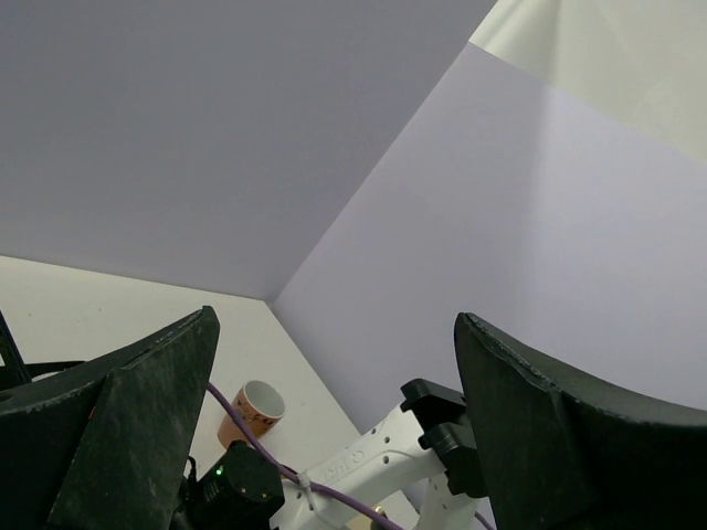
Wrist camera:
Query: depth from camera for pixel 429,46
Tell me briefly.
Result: About 39.5 inches from the camera.
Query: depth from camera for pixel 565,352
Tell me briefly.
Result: About 33.3 inches from the camera.
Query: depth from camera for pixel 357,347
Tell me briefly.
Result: About 43.2 inches from the camera.
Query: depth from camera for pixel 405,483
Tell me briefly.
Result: About 16.6 inches from the camera.
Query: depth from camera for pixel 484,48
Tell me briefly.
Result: About 44.7 inches from the camera.
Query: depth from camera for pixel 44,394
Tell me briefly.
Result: About 3.0 inches from the camera.
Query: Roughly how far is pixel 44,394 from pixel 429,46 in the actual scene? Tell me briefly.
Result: It comes to 43.3 inches.
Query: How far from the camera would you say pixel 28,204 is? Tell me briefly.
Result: Approximately 27.7 inches.
